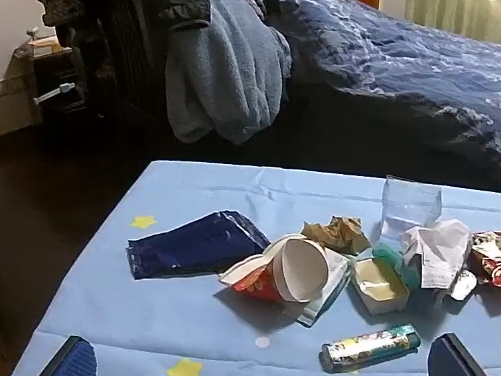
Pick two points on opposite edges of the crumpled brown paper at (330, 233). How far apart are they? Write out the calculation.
True size ≈ 6.5 cm
Endpoints: (302, 229), (367, 239)
Size in the image = √((367 - 302)² + (239 - 229)²) = 66 px
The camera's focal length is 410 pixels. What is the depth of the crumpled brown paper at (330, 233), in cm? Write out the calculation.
Distance = focal length · true size / size in the image = 410 · 6.5 / 66 = 40.4 cm
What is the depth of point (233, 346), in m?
0.302
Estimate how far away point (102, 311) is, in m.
0.324
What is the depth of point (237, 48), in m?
0.796
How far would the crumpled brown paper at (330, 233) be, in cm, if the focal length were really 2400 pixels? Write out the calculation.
Distance = focal length · true size / size in the image = 2400 · 6.5 / 66 = 236.4 cm
